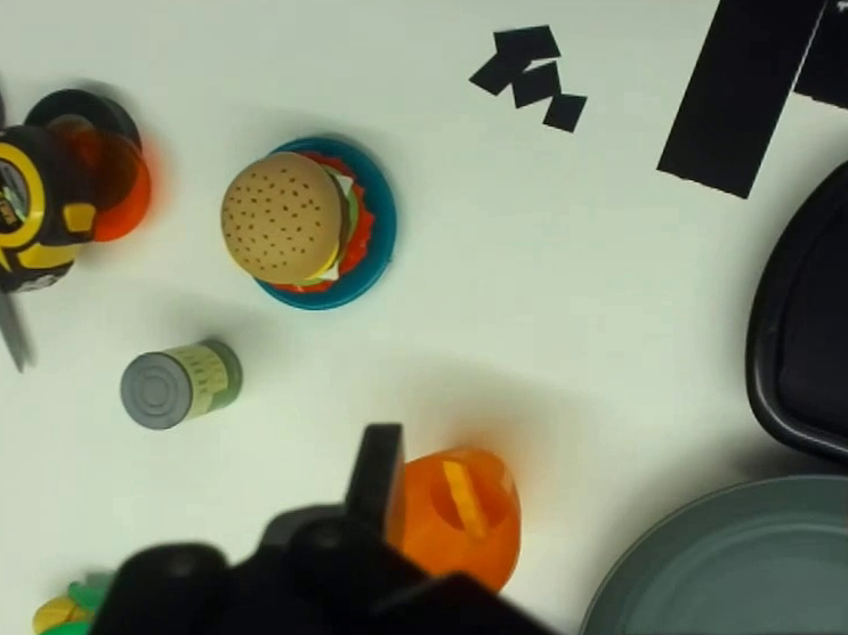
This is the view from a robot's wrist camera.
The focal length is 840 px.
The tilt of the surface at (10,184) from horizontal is 8 deg.
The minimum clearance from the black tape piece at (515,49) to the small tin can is 0.213 m.
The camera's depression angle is 75 deg.
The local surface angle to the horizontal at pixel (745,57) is 0 deg.
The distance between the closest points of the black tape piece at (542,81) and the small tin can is 0.221 m.
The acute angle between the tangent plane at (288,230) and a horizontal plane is 12 deg.
